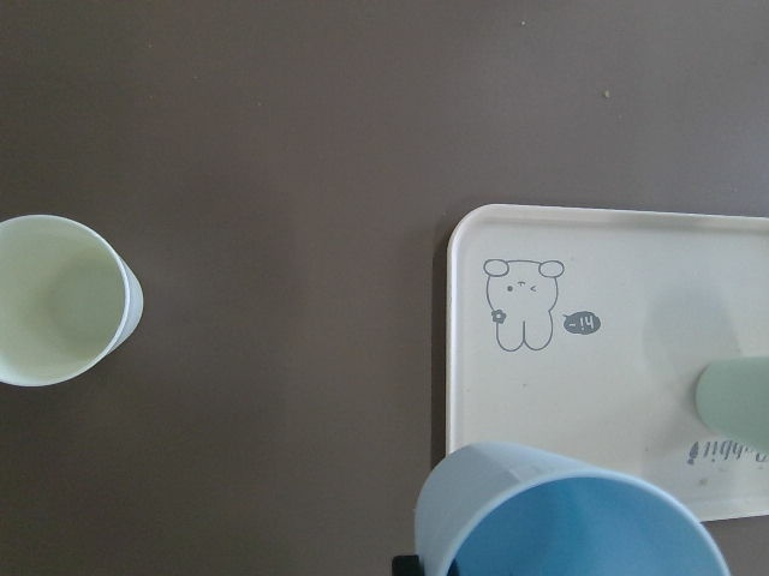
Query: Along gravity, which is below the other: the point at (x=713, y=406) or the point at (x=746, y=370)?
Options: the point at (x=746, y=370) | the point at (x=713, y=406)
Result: the point at (x=713, y=406)
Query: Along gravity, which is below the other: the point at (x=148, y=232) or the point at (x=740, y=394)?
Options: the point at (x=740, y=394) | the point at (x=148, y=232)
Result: the point at (x=148, y=232)
